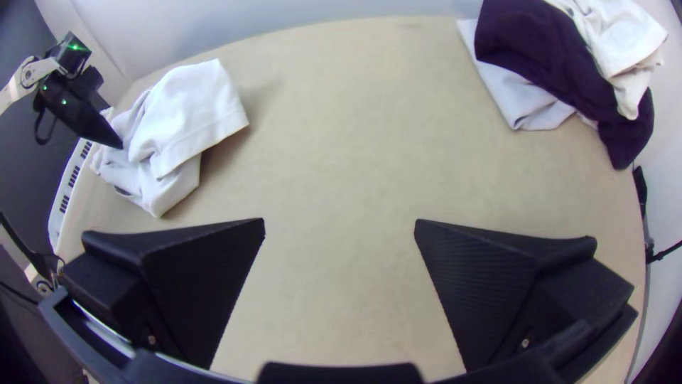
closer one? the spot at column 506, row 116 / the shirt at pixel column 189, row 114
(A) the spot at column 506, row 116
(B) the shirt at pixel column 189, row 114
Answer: A
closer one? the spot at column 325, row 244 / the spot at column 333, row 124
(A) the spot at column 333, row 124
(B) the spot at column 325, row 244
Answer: B
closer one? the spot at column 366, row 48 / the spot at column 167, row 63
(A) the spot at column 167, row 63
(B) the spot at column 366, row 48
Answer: B
